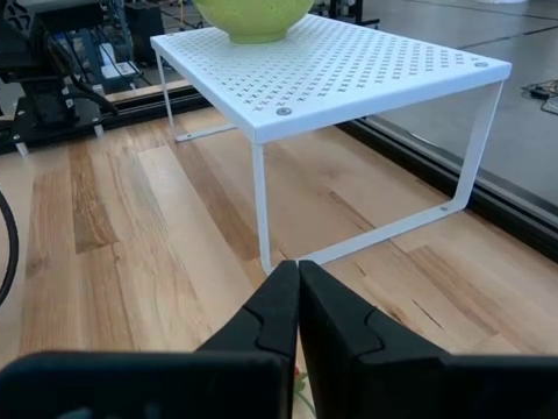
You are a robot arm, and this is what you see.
Q1. By how much, and which way, is the green bowl at pixel column 257, row 21 off to the side of the gripper? In m, please.
A1. 0.017m to the left

Q2. My fingers vs the white perforated rack at pixel column 345, row 71: how far apart, left to right? In m, please.
A2. 0.055m to the right

Q3. How far in front of the end effector tip, along its axis, is the white perforated rack at pixel column 345, row 71? In m, please.
A3. 0.223m

Q4. What's the forward offset of the green bowl at pixel column 257, row 21 from the fingertips along the tool axis? In m, please.
A4. 0.315m

